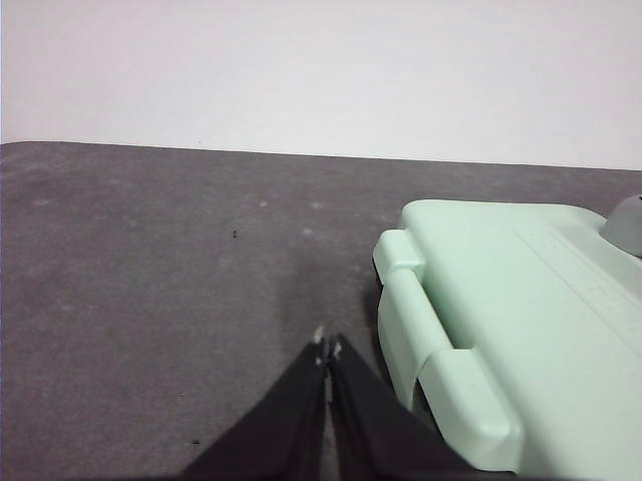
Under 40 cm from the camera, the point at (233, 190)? nope
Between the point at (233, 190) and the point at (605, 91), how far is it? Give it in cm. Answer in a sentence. The real-world distance between the point at (605, 91) and the point at (233, 190) is approximately 60.9 cm.
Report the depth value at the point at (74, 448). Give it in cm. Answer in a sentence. Seen from the camera, the point at (74, 448) lies at a depth of 24.1 cm.
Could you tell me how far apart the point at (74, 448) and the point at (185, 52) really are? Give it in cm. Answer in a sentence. The segment joining the point at (74, 448) and the point at (185, 52) has a length of 53.7 cm.
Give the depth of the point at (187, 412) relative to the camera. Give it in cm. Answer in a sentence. Relative to the camera, the point at (187, 412) sits at a depth of 26.8 cm.
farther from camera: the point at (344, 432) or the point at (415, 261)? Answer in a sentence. Between the point at (344, 432) and the point at (415, 261), the more distant from the lens is the point at (415, 261).
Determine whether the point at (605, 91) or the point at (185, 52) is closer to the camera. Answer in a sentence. When the point at (605, 91) and the point at (185, 52) are compared by distance to the camera, the closer is the point at (185, 52).
